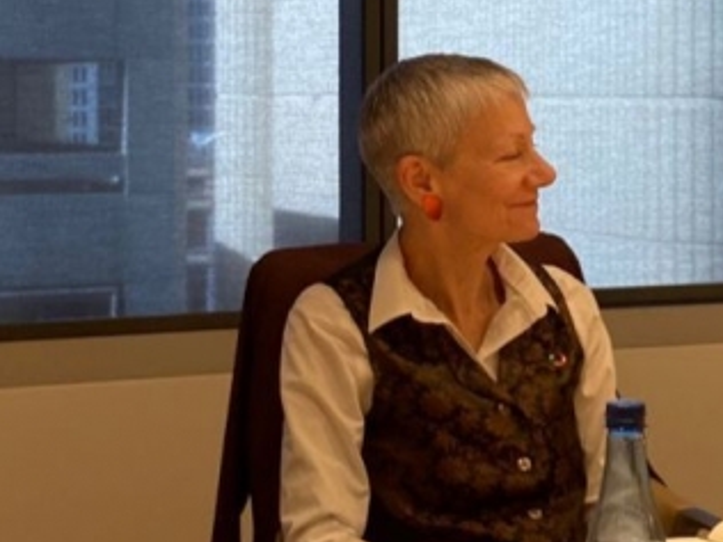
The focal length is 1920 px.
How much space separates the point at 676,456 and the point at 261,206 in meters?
1.17

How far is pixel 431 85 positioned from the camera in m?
2.78

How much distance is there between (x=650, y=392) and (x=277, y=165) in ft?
3.41

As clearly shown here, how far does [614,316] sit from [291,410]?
6.61 ft

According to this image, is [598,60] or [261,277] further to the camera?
[598,60]

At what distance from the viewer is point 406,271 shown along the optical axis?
2713 millimetres

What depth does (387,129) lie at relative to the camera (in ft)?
9.16

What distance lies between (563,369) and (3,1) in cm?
170

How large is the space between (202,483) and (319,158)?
0.77 metres

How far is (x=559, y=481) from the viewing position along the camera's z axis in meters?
2.69

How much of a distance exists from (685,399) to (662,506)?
5.92ft

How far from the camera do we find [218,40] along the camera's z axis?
162 inches

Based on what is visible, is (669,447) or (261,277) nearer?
(261,277)

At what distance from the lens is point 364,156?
2852mm

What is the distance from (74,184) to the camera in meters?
4.01

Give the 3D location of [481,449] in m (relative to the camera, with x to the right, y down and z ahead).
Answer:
(0.16, 0.24, 2.62)

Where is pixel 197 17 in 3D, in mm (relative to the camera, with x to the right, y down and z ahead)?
(-348, -541, 4096)

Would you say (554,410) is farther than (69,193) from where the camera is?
No

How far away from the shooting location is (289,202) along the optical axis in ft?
13.9

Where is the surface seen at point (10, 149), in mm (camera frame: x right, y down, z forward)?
(-719, -248, 3936)

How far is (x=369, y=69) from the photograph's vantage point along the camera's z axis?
167 inches
